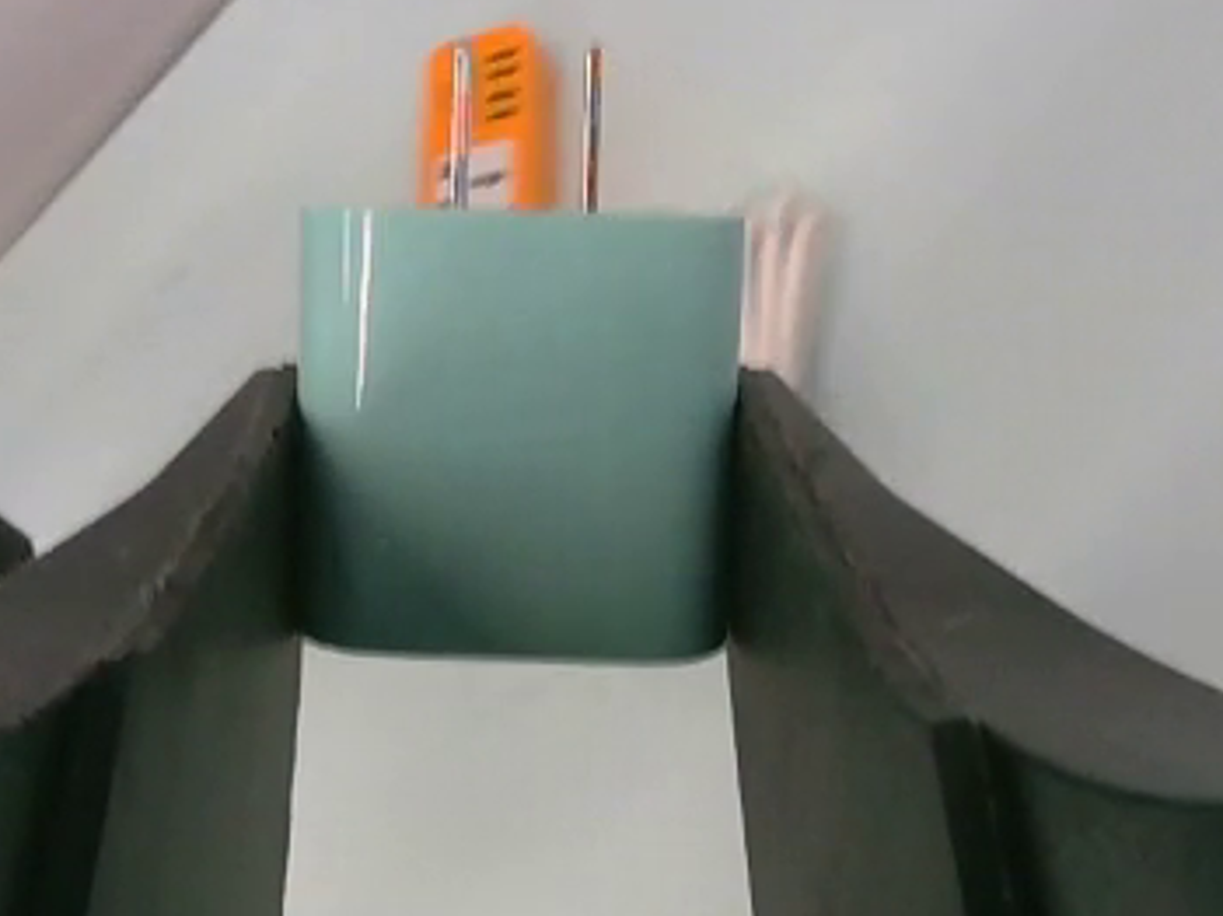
Would a camera move just long enough to touch the orange rectangular power strip be too short to touch the teal socket? No.
A horizontal line sweeps down the photo from the top edge. Which of the orange rectangular power strip or the teal socket does it touch first? The orange rectangular power strip.
If the photo is cropped starting at the upper edge, would the teal socket be removed before the orange rectangular power strip? No.
